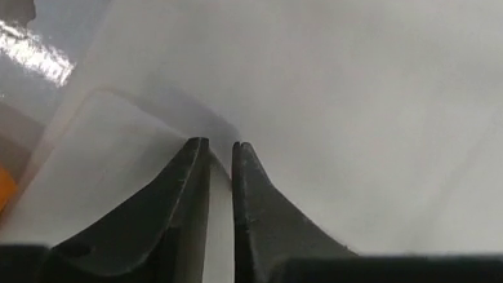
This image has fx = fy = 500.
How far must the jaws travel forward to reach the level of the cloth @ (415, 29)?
roughly 3.0 centimeters
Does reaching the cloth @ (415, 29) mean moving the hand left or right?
right
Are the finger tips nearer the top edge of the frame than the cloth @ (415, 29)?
no
